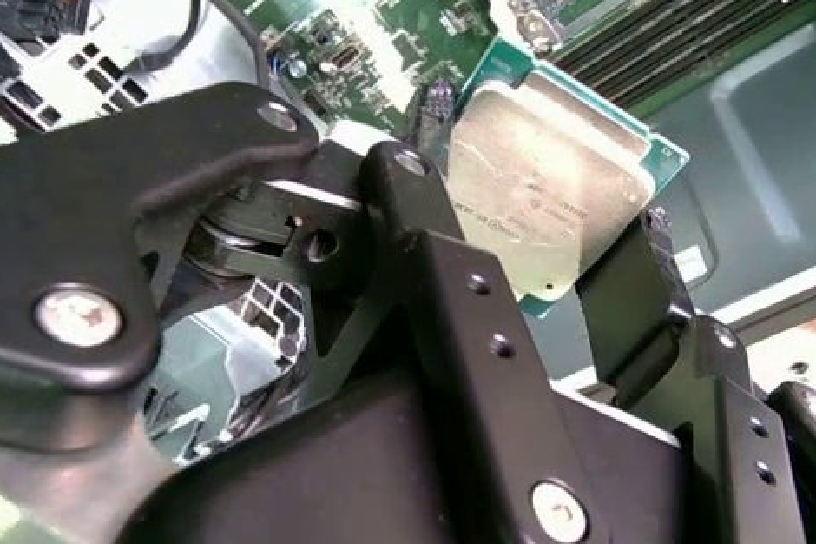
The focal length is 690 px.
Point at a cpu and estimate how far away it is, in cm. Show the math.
Pixel: (552, 197)
Opposite edges: (461, 95), (615, 238)
Apparent size = √((615 − 461)² + (238 − 95)²) = 210 px
Physical size ≈ 4.6 cm
Distance from the camera = focal length × physical size ÷ apparent size = 690 × 4.6 ÷ 210 = 15.1 cm
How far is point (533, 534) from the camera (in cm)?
6.3
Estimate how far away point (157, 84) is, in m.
0.329
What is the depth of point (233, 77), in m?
0.330
